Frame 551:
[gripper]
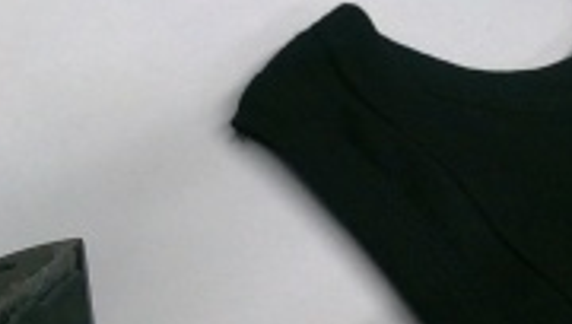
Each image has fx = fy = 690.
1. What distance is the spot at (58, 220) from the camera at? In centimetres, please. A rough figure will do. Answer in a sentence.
The distance from the camera to the spot at (58, 220) is 16 centimeters.
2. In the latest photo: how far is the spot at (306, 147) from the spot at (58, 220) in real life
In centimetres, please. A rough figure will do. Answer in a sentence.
The distance from the spot at (58, 220) to the spot at (306, 147) is 6 centimeters.
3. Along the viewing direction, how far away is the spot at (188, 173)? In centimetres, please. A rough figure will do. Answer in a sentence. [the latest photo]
Along the camera's viewing axis, the spot at (188, 173) is 17 centimeters out.
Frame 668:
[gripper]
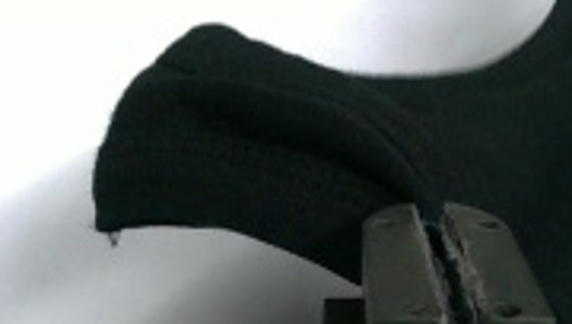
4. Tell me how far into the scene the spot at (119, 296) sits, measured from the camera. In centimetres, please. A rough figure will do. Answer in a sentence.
The distance between the lens and the spot at (119, 296) is 19 centimeters.
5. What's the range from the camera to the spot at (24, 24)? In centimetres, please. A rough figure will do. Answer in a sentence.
The z-distance from the camera to the spot at (24, 24) is 25 centimeters.
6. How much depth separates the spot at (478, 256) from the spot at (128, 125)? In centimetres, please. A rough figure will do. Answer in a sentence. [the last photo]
Along the optical axis, the spot at (128, 125) is offset behind the spot at (478, 256) by 3 centimeters.
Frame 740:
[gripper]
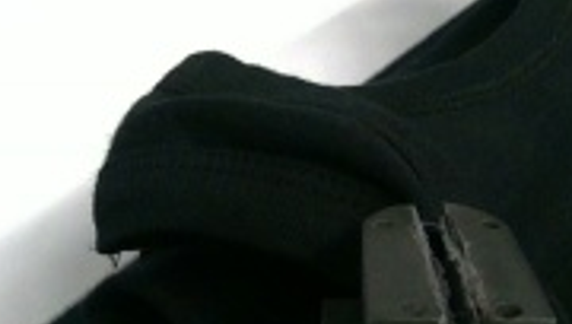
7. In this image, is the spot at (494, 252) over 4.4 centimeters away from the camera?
Yes.
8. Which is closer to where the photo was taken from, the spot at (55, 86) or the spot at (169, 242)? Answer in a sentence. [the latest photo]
Of the spot at (169, 242) and the spot at (55, 86), the one nearer the lens is the spot at (169, 242).
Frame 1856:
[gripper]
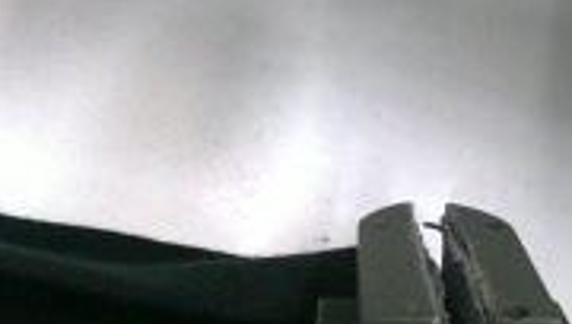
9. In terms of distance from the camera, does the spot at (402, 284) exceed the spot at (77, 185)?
No.
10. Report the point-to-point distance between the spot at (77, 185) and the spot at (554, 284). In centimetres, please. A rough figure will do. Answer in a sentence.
The 3D distance between the spot at (77, 185) and the spot at (554, 284) comes to 10 centimeters.
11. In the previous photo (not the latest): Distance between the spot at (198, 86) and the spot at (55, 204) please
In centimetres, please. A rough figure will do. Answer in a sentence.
The spot at (198, 86) and the spot at (55, 204) sit about 9 centimeters from each other.
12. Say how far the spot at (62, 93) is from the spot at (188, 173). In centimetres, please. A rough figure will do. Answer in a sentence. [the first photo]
The 3D distance between the spot at (62, 93) and the spot at (188, 173) comes to 4 centimeters.
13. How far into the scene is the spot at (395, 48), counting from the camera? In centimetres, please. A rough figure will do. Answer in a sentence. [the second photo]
The camera's distance to the spot at (395, 48) comes out to 27 centimeters.
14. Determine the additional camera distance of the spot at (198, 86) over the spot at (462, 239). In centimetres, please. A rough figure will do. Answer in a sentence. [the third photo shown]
The distance from the camera to the spot at (198, 86) exceeds that to the spot at (462, 239) by 3 centimeters.
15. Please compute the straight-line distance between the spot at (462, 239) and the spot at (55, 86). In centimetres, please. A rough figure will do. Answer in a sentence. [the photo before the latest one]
The vector from the spot at (462, 239) to the spot at (55, 86) has a length of 16 centimeters.
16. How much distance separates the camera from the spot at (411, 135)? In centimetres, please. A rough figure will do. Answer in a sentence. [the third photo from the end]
The spot at (411, 135) sits 12 centimeters from the camera.
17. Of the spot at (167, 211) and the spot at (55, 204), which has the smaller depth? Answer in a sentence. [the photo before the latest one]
Between the spot at (167, 211) and the spot at (55, 204), the one closer to the camera is the spot at (167, 211).
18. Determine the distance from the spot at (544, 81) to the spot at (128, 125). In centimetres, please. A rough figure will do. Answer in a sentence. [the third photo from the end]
The vector from the spot at (544, 81) to the spot at (128, 125) has a length of 10 centimeters.
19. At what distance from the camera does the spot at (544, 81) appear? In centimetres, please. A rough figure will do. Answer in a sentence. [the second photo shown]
The depth of the spot at (544, 81) is 16 centimeters.
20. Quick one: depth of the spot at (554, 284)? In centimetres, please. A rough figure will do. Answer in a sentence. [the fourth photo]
The camera sees the spot at (554, 284) at a depth of 13 centimeters.
